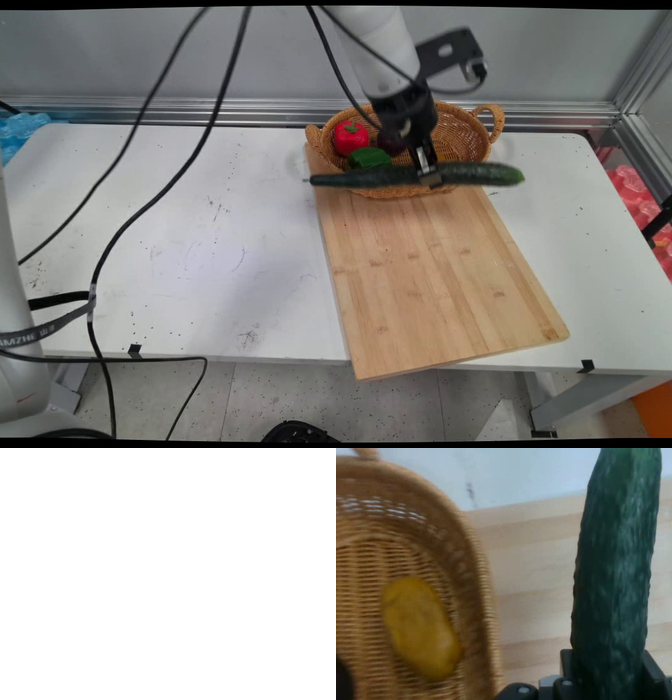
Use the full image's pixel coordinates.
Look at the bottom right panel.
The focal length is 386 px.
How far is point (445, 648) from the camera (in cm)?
30.8
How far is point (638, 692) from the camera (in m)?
0.152
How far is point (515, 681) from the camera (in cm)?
35.6
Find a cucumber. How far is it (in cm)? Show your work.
Location: (614, 589)
Endpoints: (574, 582), (649, 589)
Size in pixels = sqrt((649 - 574)**2 + (589 - 582)**2) = 75 px
True size ~ 3.0 cm
Distance = focal length * true size / size in pixels = 386 * 3.0 / 75 = 15.4 cm
